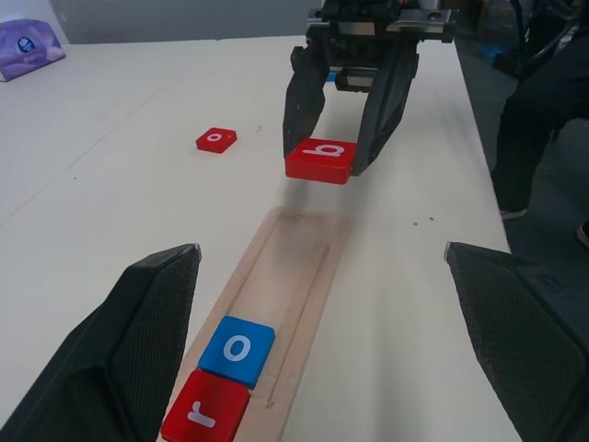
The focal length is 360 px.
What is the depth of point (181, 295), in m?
0.089
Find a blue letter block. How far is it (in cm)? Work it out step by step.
Location: (236, 352)
Edge pixels: (226, 376), (248, 321)
Span in the image = √((248 - 226)² + (376 - 321)²) = 59 px
Physical span ≈ 3.3 cm
Depth = focal length · physical span / span in the image = 360 · 3.3 / 59 = 20.1 cm
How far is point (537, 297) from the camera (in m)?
0.067
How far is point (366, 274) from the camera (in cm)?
23.7
